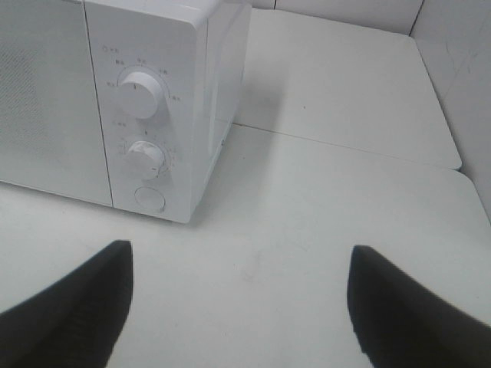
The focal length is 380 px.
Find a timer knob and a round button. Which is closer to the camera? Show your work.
Timer knob: pixel (140, 92), depth ≈ 32.1 cm
Round button: pixel (149, 198), depth ≈ 42.7 cm
Compare the depths: 32.1 < 42.7
Closer to the camera: timer knob
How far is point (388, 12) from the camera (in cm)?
98.6
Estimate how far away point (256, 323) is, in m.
0.372
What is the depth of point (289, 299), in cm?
39.4
